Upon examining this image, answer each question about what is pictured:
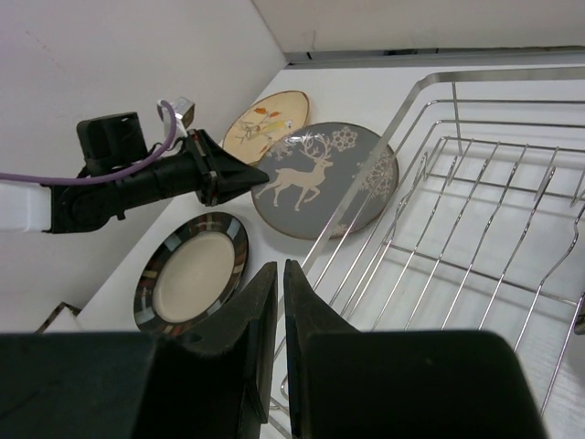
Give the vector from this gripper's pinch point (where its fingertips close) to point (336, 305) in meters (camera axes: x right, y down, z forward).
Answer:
(0.017, 0.003, -0.052)

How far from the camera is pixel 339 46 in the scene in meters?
0.75

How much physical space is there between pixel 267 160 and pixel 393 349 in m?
0.58

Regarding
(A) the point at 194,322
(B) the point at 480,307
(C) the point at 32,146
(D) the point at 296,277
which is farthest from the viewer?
(C) the point at 32,146

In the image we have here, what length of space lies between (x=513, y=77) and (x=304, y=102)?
38.2cm

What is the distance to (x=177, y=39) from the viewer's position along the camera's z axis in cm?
70.8

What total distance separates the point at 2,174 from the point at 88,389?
430 mm

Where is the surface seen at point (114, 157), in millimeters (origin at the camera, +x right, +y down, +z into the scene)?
(-212, -76, 424)

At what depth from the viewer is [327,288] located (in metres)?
0.45

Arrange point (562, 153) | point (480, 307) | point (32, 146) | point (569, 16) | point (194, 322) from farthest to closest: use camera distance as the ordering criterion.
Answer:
point (32, 146) → point (569, 16) → point (562, 153) → point (480, 307) → point (194, 322)

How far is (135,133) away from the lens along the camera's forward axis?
43.2cm

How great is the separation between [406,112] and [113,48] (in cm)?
54.2

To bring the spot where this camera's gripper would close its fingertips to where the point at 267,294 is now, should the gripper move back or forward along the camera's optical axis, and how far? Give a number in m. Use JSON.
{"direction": "back", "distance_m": 0.036}

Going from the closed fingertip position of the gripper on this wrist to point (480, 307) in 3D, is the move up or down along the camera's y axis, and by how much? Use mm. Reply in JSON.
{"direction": "down", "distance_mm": 64}

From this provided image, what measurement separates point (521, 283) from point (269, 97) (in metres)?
0.58

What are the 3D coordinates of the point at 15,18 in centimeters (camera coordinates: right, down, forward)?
(-42.5, -31.1, 54.8)

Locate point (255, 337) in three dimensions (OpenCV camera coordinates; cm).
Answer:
(-0.9, 2.7, 8.5)

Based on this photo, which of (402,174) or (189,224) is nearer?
(402,174)

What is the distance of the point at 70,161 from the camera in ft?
2.13

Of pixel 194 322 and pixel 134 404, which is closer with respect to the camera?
pixel 134 404

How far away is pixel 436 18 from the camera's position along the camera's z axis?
57.7 cm

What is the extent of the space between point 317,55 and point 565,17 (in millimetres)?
465

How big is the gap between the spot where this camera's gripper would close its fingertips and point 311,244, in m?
0.35

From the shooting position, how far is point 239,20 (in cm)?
77.9

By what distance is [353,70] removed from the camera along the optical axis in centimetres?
69.9

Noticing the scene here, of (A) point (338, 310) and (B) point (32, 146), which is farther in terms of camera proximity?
(B) point (32, 146)

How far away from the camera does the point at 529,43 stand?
52.2cm
